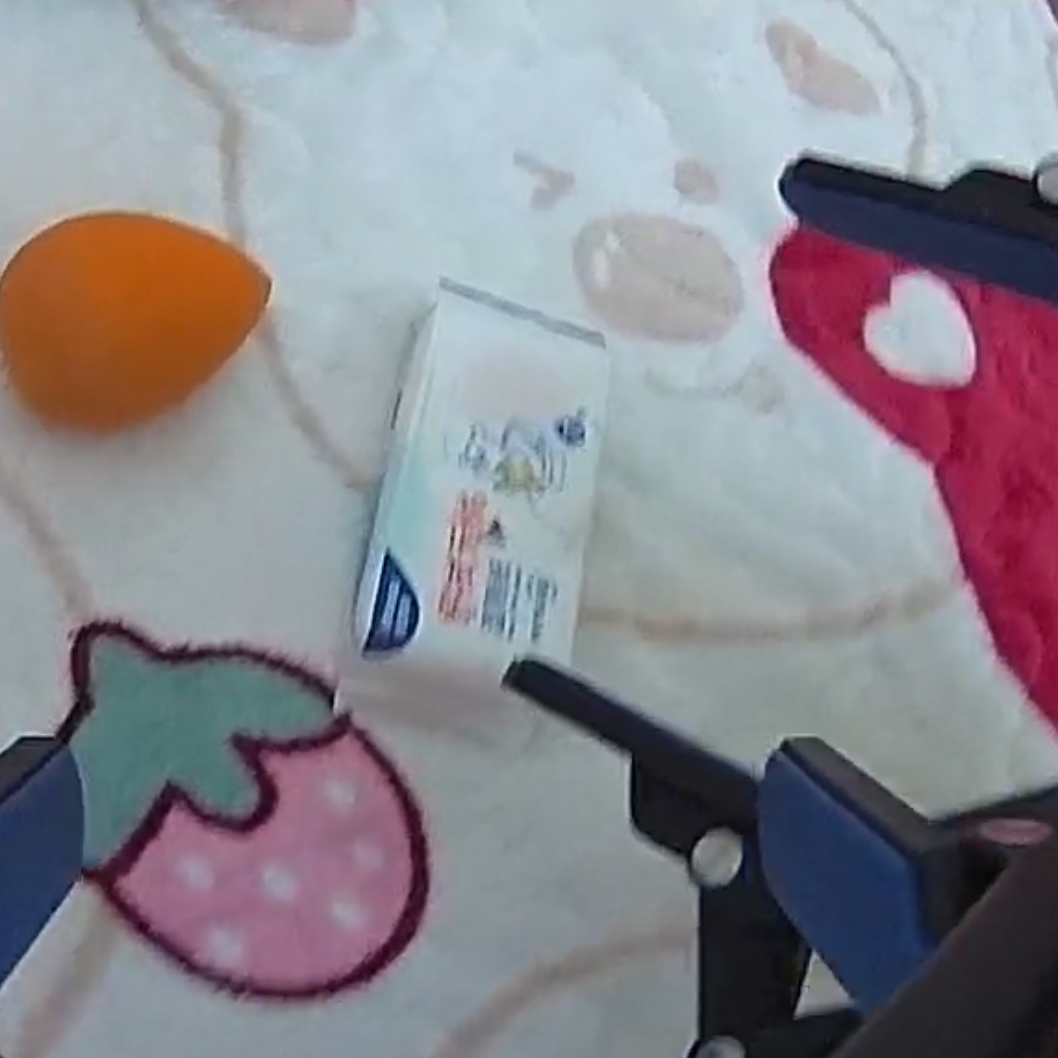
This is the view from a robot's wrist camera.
1. If the orange egg-shaped sponge seen at (112, 312) were shoved to the right across the picture, would it head toward the edge or the middle?
The middle.
2. To spot the orange egg-shaped sponge seen at (112, 312) near the beginning of an edge-to-edge sweep of the photo, should the sweep begin at the right or left edge?
Left.
